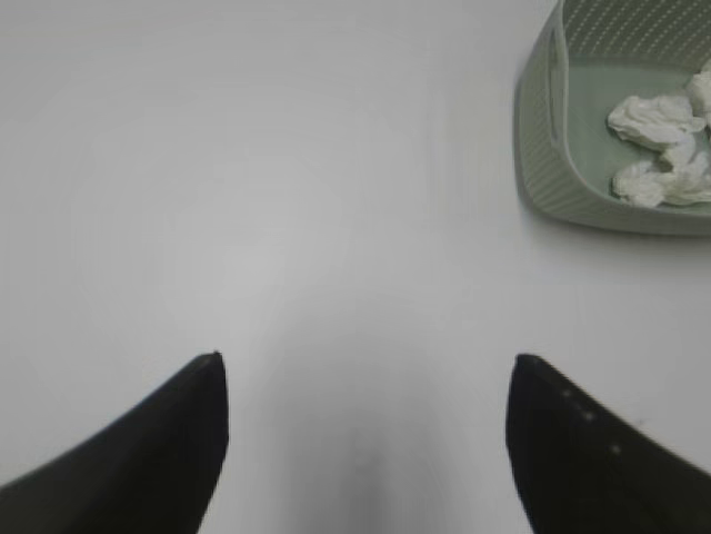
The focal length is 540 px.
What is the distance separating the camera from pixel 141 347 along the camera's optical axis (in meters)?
0.351

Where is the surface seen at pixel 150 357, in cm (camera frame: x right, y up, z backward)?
(-13.3, -6.8, -35.0)

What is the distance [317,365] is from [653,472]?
0.954 feet

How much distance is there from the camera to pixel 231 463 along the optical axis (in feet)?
1.113

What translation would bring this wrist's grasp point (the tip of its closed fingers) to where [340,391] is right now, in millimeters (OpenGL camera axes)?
(-14, -57, -232)

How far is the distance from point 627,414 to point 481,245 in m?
0.144

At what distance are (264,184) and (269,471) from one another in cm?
18.7

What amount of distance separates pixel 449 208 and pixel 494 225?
0.034 m

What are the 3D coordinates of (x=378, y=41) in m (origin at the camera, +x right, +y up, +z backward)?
(0.014, 0.155, -0.403)

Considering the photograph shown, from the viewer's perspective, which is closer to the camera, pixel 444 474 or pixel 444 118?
pixel 444 474

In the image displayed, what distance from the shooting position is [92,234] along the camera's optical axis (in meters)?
0.365

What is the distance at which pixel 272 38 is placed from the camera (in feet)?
1.313

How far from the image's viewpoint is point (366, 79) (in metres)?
0.397

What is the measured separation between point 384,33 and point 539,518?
369mm

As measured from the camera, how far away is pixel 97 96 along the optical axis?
0.385 metres

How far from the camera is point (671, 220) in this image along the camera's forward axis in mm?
321

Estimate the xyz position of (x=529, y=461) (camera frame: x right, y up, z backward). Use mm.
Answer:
(33, -40, -106)

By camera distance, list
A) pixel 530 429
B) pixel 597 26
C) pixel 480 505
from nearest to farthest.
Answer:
1. pixel 530 429
2. pixel 480 505
3. pixel 597 26

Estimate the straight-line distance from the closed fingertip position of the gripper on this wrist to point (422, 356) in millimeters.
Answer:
246

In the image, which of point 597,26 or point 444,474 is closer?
point 444,474

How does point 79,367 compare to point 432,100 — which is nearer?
point 79,367

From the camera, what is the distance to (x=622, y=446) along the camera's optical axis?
8.2 cm

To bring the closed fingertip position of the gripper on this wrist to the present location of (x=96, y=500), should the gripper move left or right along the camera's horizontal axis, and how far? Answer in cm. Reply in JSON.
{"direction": "left", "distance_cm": 3.4}

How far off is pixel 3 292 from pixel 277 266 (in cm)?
17.5

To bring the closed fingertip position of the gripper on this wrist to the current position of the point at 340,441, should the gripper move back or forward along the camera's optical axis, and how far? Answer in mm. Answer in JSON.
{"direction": "forward", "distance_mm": 225}

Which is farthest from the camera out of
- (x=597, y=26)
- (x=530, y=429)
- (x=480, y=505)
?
(x=597, y=26)

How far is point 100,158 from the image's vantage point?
1.233 feet
